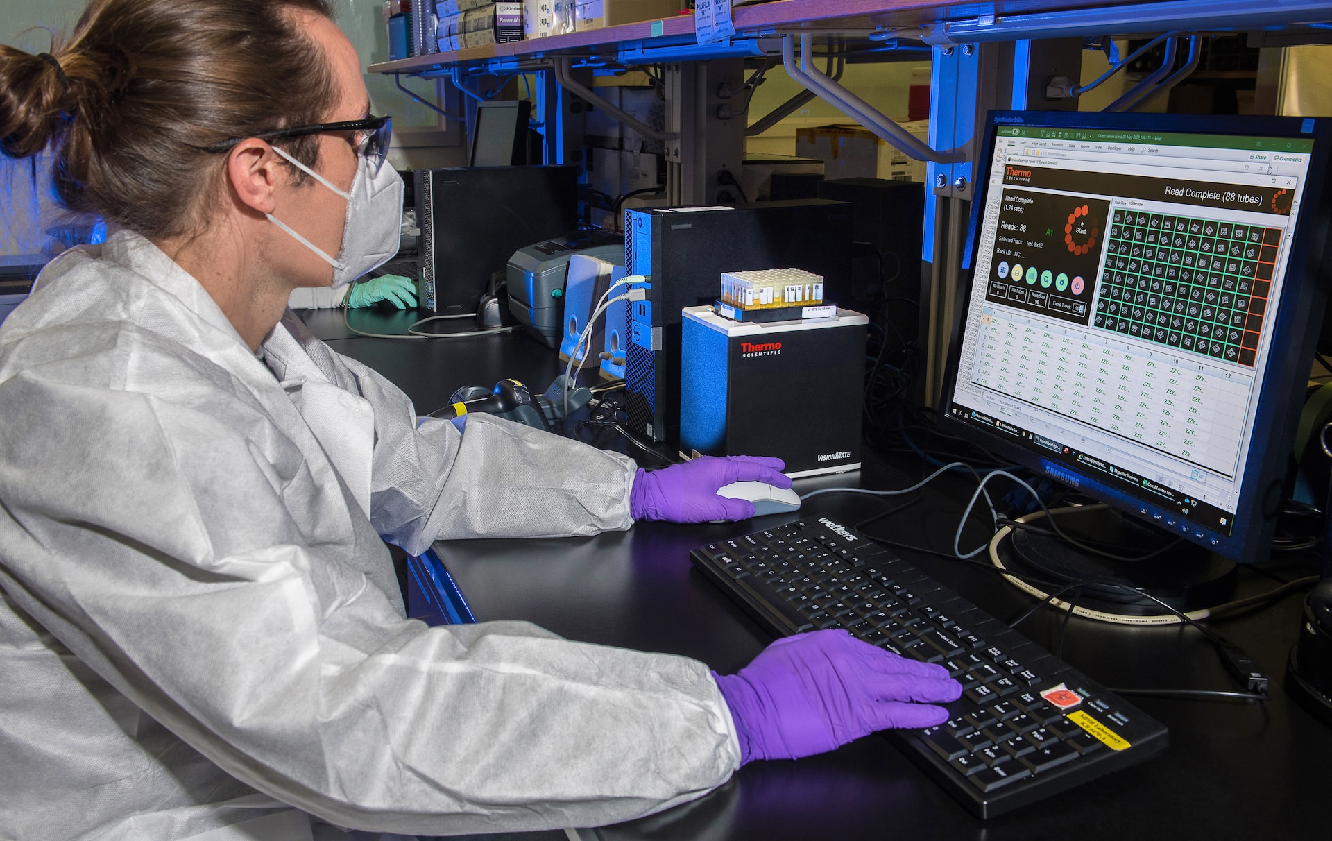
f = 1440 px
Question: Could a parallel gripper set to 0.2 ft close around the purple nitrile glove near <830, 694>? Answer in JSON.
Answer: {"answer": false}

